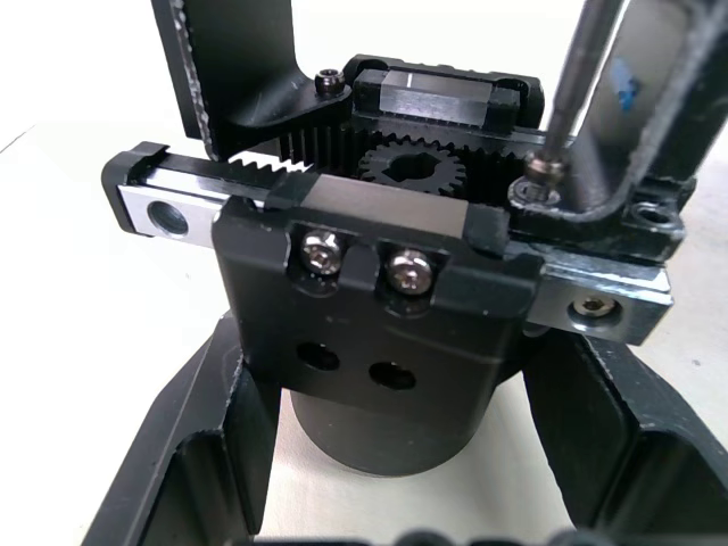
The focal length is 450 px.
Which one is more in the foreground, the surface at (66, 287) or the surface at (460, 427)?
Answer:
the surface at (460, 427)
How much more remote from the camera is the surface at (52, 476) than the surface at (247, 342)? A rough figure will do.
Answer:
about 3 centimetres
I need to know: is the surface at (342, 530) over 10 centimetres from the camera? True or false?
Answer:
false
Depth estimate for the surface at (206, 371), please. A rough figure will do.
Answer:
about 7 centimetres
At what distance from the camera does the surface at (229, 400) appear? A rough figure will do.
Answer:
about 6 centimetres
